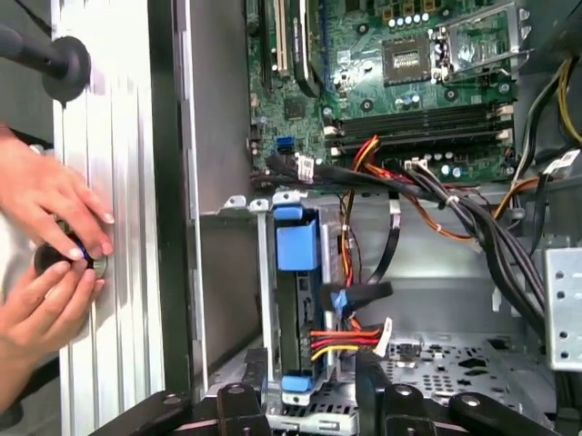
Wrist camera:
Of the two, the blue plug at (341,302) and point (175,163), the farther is point (175,163).
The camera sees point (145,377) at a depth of 17.2in.
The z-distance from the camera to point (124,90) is 17.4in.
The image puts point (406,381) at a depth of 10.7in.
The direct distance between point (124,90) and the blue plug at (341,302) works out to 16.1in.
